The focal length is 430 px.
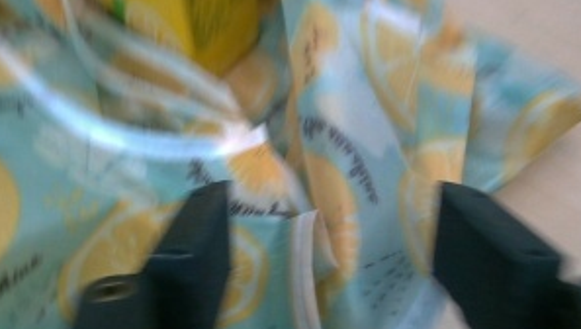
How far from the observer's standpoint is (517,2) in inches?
9.26

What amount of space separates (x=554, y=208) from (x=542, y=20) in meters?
0.116

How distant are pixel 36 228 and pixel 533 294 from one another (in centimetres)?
11.6

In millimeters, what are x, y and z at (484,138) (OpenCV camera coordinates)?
(74, -10, 161)

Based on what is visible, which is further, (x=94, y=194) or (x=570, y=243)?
(x=570, y=243)

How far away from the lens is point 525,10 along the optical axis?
23.2cm

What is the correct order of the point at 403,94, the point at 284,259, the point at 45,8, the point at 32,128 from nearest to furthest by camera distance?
the point at 284,259, the point at 32,128, the point at 403,94, the point at 45,8

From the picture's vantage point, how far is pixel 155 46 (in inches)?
6.71

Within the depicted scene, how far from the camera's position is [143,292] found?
63 mm

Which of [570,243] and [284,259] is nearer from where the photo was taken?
[284,259]

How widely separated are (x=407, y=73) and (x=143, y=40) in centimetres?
10.3

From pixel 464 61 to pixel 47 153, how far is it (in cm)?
14.7

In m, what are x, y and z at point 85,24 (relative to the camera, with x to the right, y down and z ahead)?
(-0.083, -0.057, 0.176)

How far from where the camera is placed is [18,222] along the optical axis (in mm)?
112

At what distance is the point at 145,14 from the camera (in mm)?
162

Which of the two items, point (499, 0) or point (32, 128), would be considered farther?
point (499, 0)

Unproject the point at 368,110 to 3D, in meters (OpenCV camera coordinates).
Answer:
(0.026, -0.018, 0.142)

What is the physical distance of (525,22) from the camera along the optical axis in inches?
8.94

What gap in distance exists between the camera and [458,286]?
0.083 meters

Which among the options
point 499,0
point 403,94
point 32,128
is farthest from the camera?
point 499,0

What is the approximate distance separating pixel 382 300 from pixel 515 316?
0.152 feet

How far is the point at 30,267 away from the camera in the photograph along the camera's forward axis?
0.109 metres

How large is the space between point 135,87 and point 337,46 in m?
0.084
